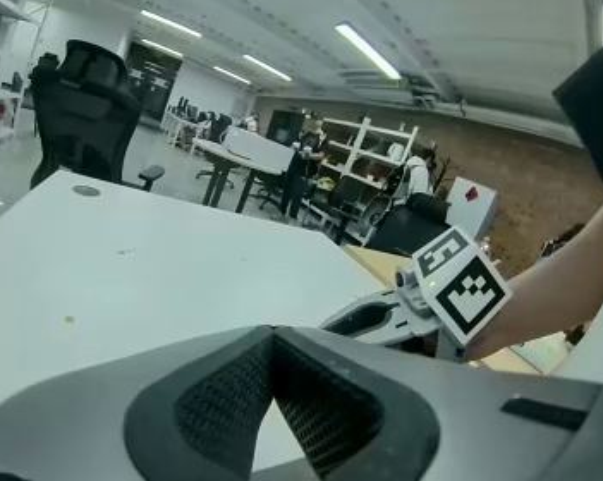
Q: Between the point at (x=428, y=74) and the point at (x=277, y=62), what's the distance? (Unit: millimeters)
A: 3144 millimeters
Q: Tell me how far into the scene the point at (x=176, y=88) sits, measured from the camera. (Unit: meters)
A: 4.409 meters
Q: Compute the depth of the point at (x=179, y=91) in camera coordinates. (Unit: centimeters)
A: 446.1 centimeters
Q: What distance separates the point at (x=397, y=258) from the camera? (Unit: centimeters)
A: 106.3 centimeters
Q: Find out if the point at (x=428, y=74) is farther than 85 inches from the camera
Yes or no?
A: yes
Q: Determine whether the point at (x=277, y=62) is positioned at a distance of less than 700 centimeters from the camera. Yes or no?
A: yes
